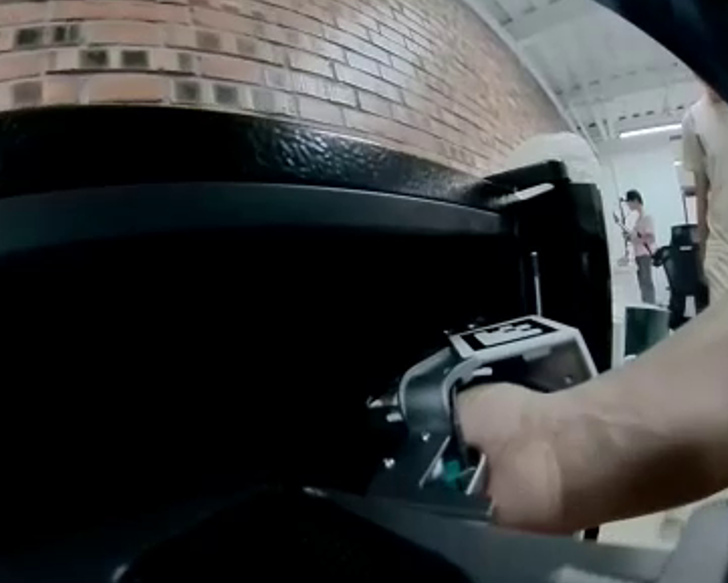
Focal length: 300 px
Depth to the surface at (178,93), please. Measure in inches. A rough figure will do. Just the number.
15
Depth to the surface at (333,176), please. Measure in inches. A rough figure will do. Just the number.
3
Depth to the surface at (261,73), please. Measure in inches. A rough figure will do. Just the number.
19
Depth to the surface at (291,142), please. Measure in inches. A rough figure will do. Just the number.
3
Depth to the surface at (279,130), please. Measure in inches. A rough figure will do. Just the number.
3
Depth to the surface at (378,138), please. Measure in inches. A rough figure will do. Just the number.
28
